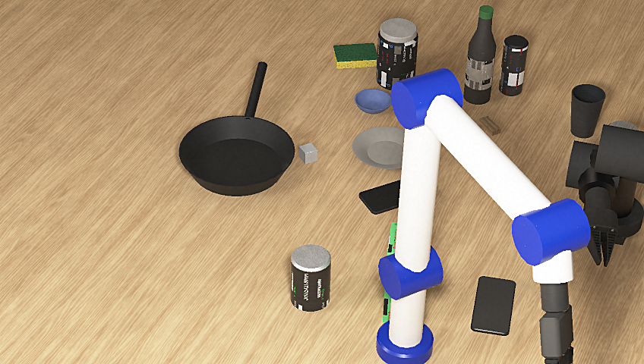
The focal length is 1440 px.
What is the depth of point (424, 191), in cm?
233.1
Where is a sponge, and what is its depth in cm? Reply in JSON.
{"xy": [355, 55], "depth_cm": 328.8}
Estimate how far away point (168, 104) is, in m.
3.171
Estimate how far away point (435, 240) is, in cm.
283.7
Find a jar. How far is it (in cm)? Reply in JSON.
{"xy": [396, 51], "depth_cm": 315.5}
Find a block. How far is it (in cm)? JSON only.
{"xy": [307, 153], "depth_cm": 300.1}
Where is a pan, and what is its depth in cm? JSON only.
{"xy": [238, 150], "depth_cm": 304.1}
